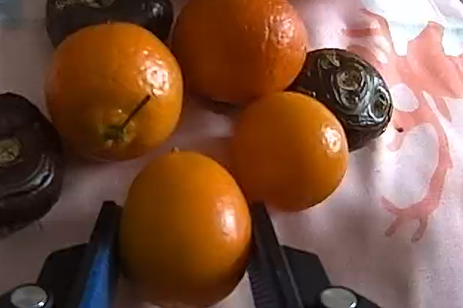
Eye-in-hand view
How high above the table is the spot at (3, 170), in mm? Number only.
16

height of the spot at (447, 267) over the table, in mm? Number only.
0

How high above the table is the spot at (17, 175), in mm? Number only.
16

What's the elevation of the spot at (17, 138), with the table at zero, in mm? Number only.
16

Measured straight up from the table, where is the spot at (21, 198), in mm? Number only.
16

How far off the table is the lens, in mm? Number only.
132

